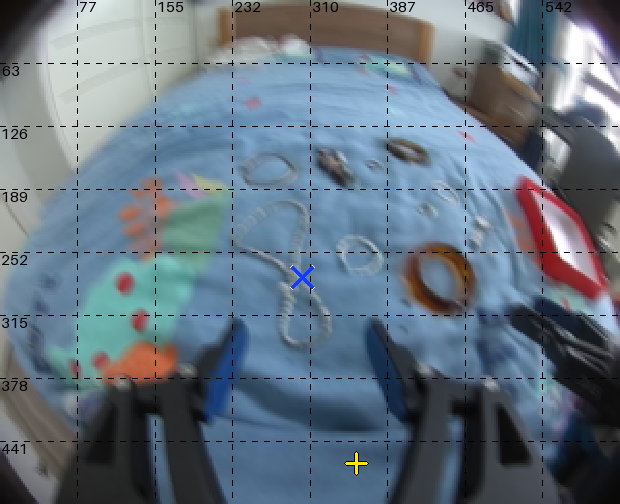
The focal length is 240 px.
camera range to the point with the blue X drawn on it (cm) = 20.6
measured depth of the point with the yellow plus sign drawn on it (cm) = 11.6
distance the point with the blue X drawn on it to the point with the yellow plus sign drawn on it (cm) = 15.8
